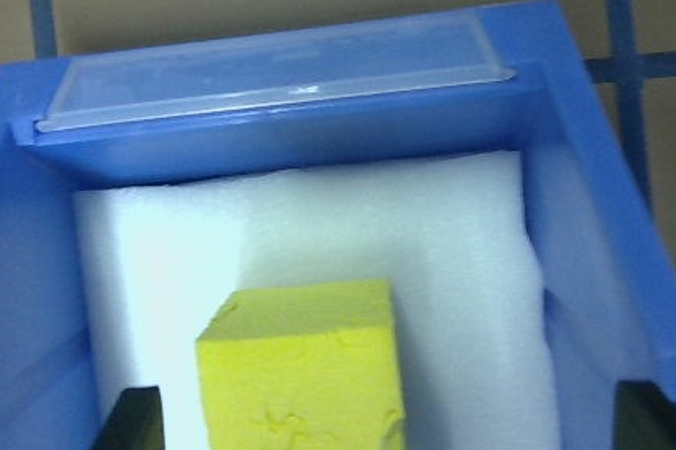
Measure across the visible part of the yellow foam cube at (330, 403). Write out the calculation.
Actual size ≈ 5.8 cm
Edge pixels: (205, 414), (401, 397)
Size in the image = √((401 − 205)² + (414 − 397)²) = 197 px
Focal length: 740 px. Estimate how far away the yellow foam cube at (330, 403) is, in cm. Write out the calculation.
Depth = focal length × actual size / size in the image = 740 × 5.8 / 197 = 21.8 cm
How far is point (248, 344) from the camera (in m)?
0.21
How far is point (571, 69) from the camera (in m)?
0.23
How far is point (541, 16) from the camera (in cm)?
24.8
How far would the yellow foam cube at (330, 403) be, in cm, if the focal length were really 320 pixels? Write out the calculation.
Depth = focal length × actual size / size in the image = 320 × 5.8 / 197 = 9.4 cm
